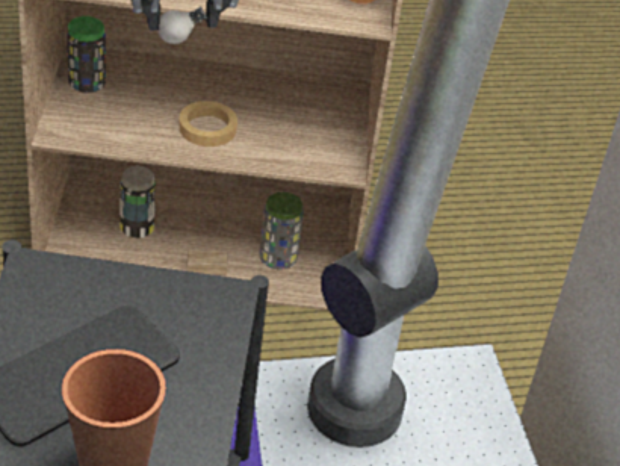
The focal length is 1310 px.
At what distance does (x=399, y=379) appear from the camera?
1.31 meters

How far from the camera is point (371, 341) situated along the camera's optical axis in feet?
3.95

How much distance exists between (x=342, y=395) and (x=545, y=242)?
1.58 meters

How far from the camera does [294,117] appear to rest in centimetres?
247.0

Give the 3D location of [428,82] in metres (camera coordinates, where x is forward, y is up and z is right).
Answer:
(0.991, 0.114, 0.090)

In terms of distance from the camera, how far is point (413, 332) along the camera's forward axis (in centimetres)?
254.2

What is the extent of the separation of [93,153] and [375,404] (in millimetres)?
1189

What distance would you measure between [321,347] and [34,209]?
0.59 meters

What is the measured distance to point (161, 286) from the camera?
108.8 centimetres

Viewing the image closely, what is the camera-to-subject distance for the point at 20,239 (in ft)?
8.60

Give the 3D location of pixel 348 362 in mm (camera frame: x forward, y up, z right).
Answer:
(1235, -122, 36)

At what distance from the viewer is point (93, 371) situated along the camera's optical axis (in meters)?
0.92

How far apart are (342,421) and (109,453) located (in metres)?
0.40

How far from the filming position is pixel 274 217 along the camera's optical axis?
2529 mm

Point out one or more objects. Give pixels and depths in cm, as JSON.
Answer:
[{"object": "cup", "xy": [114, 400], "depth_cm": 94.3}, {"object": "phone", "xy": [41, 371], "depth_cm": 99.8}, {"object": "bulb", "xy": [179, 24], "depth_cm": 126.0}]
